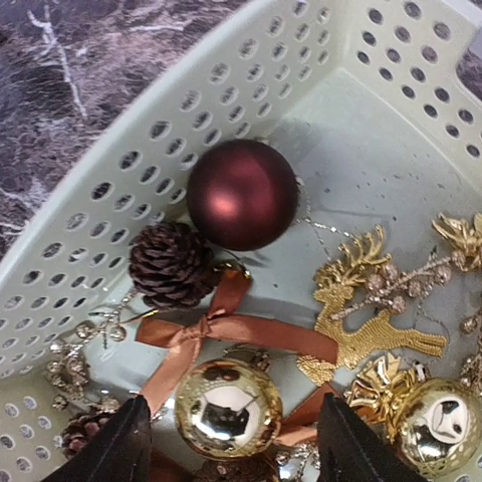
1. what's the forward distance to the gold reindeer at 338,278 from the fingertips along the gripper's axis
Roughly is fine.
8 centimeters.
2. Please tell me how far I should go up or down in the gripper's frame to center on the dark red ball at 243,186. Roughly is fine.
5 centimeters up.
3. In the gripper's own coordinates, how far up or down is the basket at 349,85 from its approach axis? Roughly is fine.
9 centimeters up.
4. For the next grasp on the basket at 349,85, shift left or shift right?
Right.
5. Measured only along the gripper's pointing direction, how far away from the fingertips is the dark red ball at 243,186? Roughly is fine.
7 centimeters.
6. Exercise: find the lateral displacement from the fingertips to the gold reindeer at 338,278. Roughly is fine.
5 centimeters right.
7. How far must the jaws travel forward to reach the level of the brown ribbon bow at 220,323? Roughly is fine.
6 centimeters.
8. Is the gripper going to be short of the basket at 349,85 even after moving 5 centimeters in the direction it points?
Yes.
